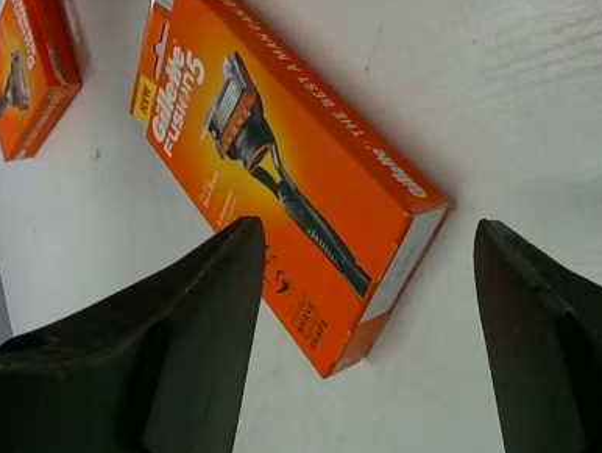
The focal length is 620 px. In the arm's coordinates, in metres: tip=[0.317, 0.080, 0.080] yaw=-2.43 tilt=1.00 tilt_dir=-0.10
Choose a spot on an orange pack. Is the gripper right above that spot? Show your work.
Orange pack: pixel (253, 133)
Going straight down, the gripper lands at: (533, 166)
Gap right in the picture ≈ -0.124 m
Gap up in the picture ≈ -0.004 m
Picture right, in the arm's axes = (cos(yaw), sin(yaw)) = (cos(-2.43), sin(-2.43)) = (-0.757, -0.653)
Picture up, in the arm's axes = (-sin(yaw), cos(yaw)) = (0.653, -0.757)
Move = gap right × picture right + gap up × picture up = -0.124 × (-0.757, -0.653) + (-0.004) × (0.653, -0.757) = (0.091, 0.084) m
New position = tip + move = (0.317, 0.080) + (0.091, 0.084) = (0.408, 0.164) m
Length of the move = √(0.091² + 0.084²) = 0.124 m
Lined up (within 0.02 m)? 0.124 ≥ 0.02, so no
